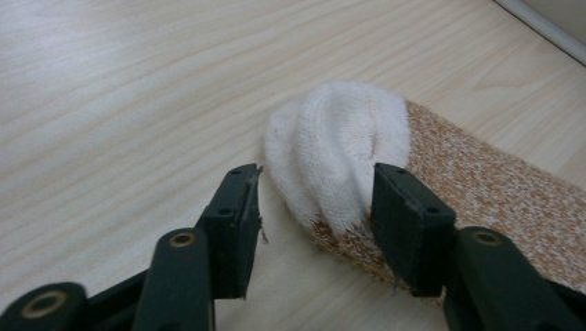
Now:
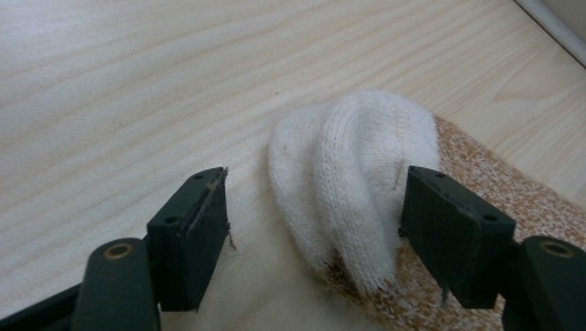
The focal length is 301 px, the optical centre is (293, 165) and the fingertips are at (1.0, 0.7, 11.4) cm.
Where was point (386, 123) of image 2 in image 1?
[359, 106]
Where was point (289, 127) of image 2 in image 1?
[280, 116]
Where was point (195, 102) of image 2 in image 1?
[205, 104]
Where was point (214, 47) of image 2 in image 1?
[220, 61]
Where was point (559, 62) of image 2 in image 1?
[540, 52]
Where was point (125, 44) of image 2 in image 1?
[149, 64]
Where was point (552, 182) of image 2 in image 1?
[535, 158]
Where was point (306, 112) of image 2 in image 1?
[294, 104]
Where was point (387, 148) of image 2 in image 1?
[361, 125]
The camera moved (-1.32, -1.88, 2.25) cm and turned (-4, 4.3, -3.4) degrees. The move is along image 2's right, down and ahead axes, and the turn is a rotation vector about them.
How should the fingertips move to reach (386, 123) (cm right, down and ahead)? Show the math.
Match in image 1: (359, 106)
Lens distortion: small
Without the rotation = (359, 106) rotated by (4, -4.3, 3.4) degrees = (341, 88)
Parallax in x = 341 - 386 = -45 px
Pixels from centre = 341 - 293 = 48 px
Depth = (focal length * move right - pixels from centre * move ahead) / parallax = (301 * (-1.32) - 48 * 2.25) / (-45) = (-397.32 - 108) / (-45) = -505.32 / (-45) = 11.2 cm
Right of the camera = (x - centre x) * depth / focal length = (386 - 293) * 11.2 / 301 = 3.5 cm
Down from the camera = (y - centre y) * depth / focal length = (123 - 165) * 11.2 / 301 = -1.6 cm
From the fingertips = (right, down, depth) - fingertips = (3.5, -1.6, 11.2) - (1.0, 0.7, 11.4) = (2.5, -2.3, -0.2) cm
Between the fingers? no
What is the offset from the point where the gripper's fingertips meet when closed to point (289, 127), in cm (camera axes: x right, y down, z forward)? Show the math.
Match in image 1: (280, 116)
Lens distortion: small
Without the rotation = (280, 116) rotated by (4, -4.3, 3.4) degrees = (261, 92)
Parallax in y = 92 - 127 = -35 px
Pixels from centre = 92 - 165 = -73 px
Depth = (focal length * move down - pixels from centre * move ahead) / parallax = (301 * (-1.88) - (-73) * 2.25) / (-35) = (-565.88 - (-164.25)) / (-35) = -401.63 / (-35) = 11.5 cm
Right of the camera = (x - centre x) * depth / focal length = (289 - 293) * 11.5 / 301 = -0.2 cm
Down from the camera = (y - centre y) * depth / focal length = (127 - 165) * 11.5 / 301 = -1.5 cm
From the fingertips = (right, down, depth) - fingertips = (-0.2, -1.5, 11.5) - (1.0, 0.7, 11.4) = (-1.2, -2.2, 0.1) cm
Between the fingers? no
